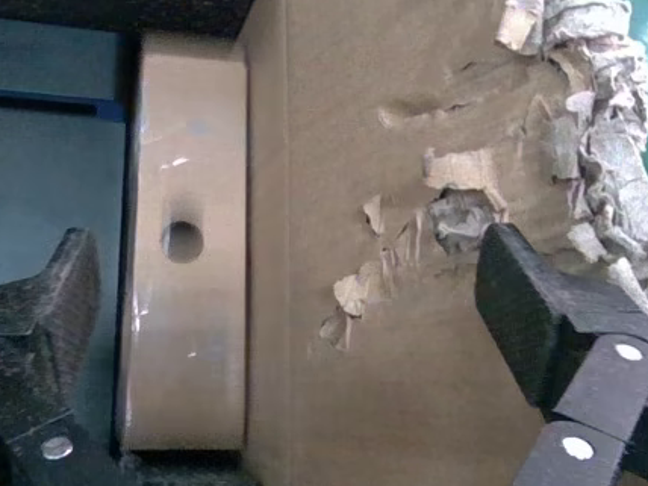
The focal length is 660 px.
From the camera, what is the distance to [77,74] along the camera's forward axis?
0.326 metres

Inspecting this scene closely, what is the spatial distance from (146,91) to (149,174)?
0.043 meters

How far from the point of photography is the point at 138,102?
320 mm

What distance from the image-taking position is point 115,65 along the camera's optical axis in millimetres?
334

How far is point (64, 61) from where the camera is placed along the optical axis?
0.325 metres

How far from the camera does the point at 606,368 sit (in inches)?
4.17

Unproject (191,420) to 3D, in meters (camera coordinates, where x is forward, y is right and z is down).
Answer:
(0.301, -0.061, 0.082)

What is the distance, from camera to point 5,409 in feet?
0.297

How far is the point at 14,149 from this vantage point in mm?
325

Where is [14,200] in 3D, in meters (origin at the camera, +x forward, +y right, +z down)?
(0.320, -0.157, -0.021)

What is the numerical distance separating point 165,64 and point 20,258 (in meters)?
0.122

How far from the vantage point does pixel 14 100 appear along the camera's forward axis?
0.330 meters

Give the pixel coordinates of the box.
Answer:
(185, 246)
